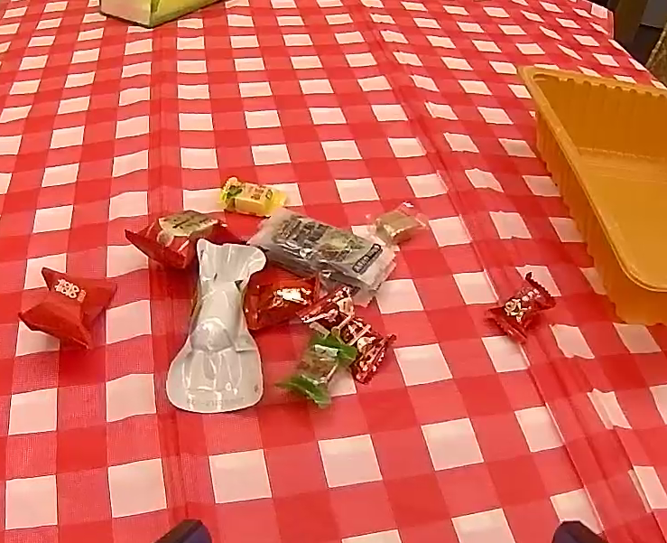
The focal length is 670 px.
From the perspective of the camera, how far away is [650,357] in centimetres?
40.4

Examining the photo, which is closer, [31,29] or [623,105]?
[623,105]

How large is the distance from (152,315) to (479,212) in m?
0.246

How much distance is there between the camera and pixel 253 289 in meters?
0.404

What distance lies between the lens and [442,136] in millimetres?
565

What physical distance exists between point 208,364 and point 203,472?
0.188 ft

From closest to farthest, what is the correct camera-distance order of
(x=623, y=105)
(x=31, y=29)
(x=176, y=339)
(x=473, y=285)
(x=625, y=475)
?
(x=625, y=475) → (x=176, y=339) → (x=473, y=285) → (x=623, y=105) → (x=31, y=29)

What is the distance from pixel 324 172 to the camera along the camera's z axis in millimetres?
518

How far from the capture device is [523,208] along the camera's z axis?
1.653 ft

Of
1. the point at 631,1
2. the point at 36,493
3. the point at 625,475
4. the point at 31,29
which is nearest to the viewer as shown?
the point at 36,493

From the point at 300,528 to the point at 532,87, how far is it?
1.305ft

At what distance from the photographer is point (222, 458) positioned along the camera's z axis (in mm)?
327

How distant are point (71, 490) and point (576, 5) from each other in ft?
3.079

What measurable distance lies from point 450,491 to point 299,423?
0.087 m

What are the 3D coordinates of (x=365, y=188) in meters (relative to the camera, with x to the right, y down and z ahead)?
(0.023, -0.063, 0.505)

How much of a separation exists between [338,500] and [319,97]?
1.296ft

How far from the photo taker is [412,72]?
0.655 metres

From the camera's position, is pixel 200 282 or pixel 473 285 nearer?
pixel 200 282

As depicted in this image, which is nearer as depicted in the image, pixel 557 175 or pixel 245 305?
pixel 245 305

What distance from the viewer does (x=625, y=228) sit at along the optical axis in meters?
0.508

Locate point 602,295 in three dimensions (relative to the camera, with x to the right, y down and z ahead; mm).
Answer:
(187, 14, 444)

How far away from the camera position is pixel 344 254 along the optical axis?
41.6cm

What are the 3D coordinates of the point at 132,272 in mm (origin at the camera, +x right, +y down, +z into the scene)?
(-128, -2, 417)
